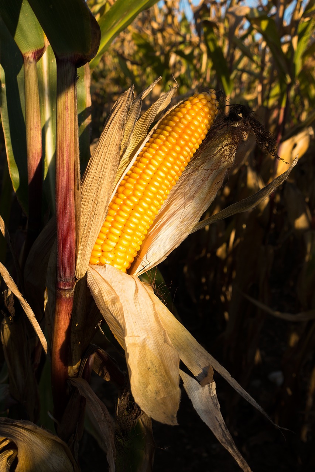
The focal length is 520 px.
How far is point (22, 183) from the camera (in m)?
0.532
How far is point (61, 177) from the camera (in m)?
0.396
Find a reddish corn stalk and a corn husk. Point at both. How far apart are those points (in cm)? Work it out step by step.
Reddish corn stalk: at (65, 227), depth: about 40.3 cm
Corn husk: at (140, 340), depth: about 40.9 cm
Offset in the image plane: about 10.6 cm
Depth offset = 40.9 - 40.3 = 0.6 cm
Distance = sqrt(offset in the image plane^2 + depth offset^2) = sqrt(10.6^2 + 0.6^2) = 10.6 cm
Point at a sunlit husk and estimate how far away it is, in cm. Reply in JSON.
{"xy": [112, 164], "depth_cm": 43.8}
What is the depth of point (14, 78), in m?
0.542
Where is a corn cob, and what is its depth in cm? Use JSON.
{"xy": [152, 180], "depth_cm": 49.1}
